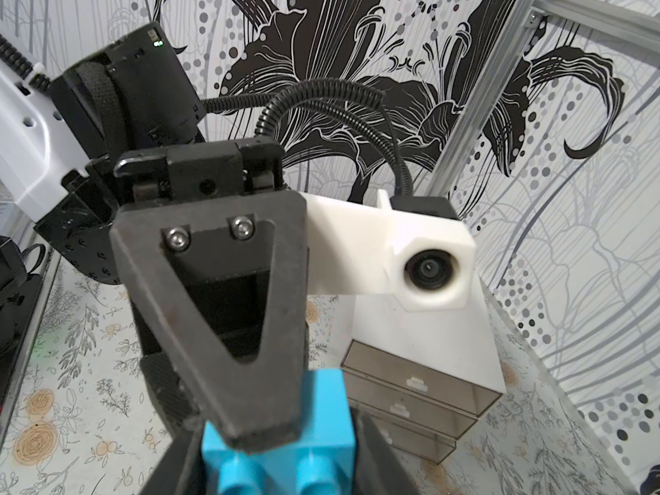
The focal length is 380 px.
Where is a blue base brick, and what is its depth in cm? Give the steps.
Position in the image: (276, 493)
Endpoints: (209, 477), (354, 456)
Size in the image = √((354 − 209)² + (477 − 456)²) = 147 px
Real size ≈ 3.0 cm
Depth = focal length × real size ÷ size in the image = 380 × 3.0 ÷ 147 = 7.8 cm
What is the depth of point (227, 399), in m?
0.08
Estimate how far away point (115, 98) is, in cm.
19.1
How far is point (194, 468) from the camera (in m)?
0.07
